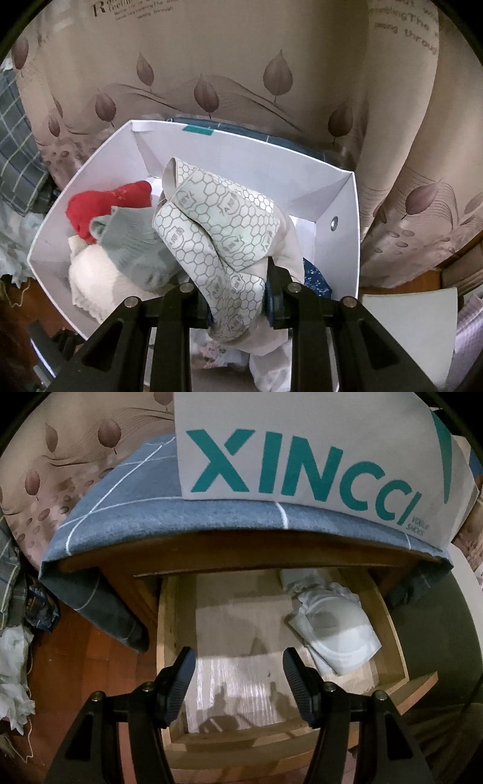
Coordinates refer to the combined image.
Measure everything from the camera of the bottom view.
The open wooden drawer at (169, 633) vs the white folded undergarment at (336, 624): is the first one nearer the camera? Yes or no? yes
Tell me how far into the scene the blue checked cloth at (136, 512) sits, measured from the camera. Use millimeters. roughly 82 mm
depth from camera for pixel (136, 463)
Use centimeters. roughly 14.8 cm
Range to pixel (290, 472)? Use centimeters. roughly 7.9 cm
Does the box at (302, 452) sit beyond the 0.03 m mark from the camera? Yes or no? yes
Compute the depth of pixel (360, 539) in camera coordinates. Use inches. roughly 3.8 in
